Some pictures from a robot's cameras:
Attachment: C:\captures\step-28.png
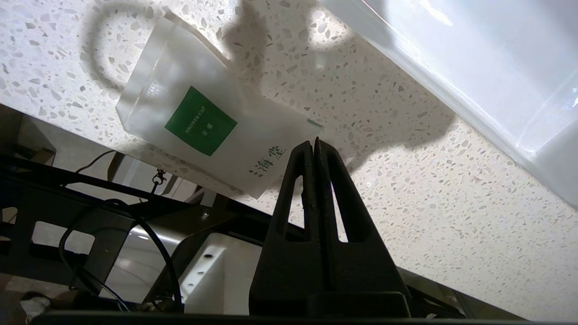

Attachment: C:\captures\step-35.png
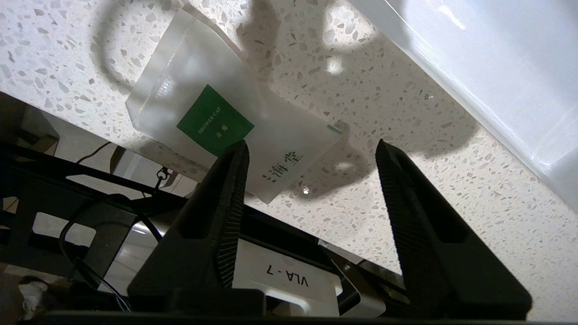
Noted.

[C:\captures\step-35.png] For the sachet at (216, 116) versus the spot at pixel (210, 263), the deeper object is the sachet at (216, 116).
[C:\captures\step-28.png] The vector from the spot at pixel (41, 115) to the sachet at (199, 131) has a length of 0.087 m.
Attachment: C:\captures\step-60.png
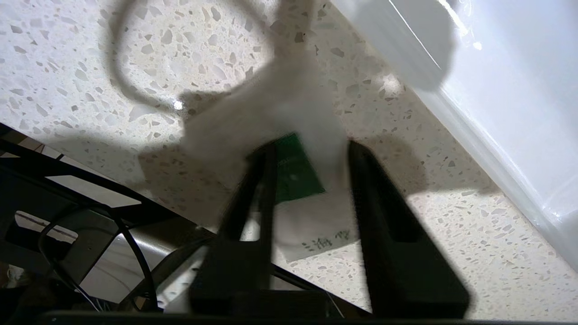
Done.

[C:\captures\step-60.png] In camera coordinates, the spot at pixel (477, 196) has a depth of 0.155 m.
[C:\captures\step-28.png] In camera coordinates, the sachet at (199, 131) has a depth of 0.153 m.
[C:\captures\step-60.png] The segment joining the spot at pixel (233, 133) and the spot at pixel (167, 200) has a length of 0.059 m.
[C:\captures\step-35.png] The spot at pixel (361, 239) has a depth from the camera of 0.228 m.
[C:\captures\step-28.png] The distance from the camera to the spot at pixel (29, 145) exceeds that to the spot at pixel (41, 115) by 0.916 m.
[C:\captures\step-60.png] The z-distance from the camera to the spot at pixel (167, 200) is 0.159 m.
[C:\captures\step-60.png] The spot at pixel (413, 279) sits 0.072 m from the camera.
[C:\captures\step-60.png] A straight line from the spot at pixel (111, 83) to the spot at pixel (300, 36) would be 0.077 m long.
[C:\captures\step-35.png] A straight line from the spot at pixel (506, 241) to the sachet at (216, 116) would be 0.256 m long.
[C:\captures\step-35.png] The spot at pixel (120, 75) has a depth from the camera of 0.142 m.
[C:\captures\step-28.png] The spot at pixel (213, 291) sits 0.337 m from the camera.
